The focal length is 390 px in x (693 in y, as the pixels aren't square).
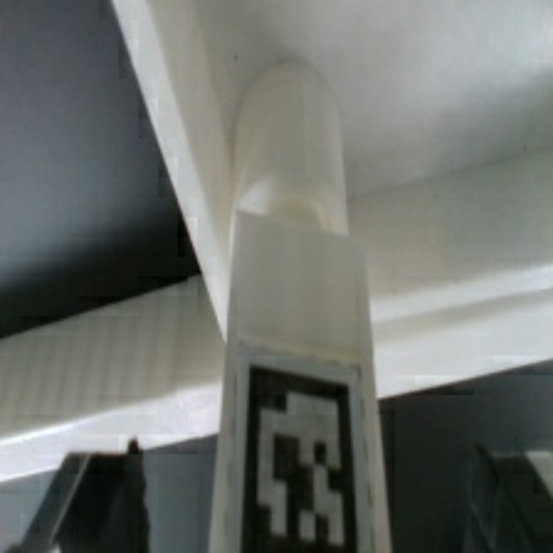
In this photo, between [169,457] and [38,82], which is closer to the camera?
[38,82]

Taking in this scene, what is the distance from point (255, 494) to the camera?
0.230 ft

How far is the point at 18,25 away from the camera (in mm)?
113

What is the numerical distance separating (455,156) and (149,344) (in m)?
0.120

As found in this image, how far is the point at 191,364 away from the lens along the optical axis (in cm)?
14.6

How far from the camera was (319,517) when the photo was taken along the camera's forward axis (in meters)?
0.071

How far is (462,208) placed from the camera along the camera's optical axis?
0.128 meters

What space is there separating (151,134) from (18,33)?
4.0 centimetres

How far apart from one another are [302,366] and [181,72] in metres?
0.048

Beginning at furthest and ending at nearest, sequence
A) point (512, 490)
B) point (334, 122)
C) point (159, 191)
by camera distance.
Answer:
point (159, 191) → point (334, 122) → point (512, 490)

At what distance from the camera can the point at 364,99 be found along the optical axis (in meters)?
0.123

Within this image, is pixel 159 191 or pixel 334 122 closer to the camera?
pixel 334 122

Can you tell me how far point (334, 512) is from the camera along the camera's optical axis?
0.072 m

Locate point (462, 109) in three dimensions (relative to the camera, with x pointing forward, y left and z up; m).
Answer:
(0.125, -0.058, 0.029)

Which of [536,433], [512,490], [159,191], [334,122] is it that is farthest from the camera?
[536,433]

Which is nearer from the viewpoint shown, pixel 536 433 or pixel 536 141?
pixel 536 141

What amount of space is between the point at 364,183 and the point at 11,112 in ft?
0.386

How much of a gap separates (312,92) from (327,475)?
0.064 metres

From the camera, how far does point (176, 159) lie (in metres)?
0.093

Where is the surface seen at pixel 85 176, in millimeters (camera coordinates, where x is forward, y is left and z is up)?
(138, 69, 19)

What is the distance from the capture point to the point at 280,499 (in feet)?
0.232

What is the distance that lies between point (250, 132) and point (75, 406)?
0.326 feet

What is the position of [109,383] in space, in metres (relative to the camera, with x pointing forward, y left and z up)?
(0.154, 0.067, -0.025)
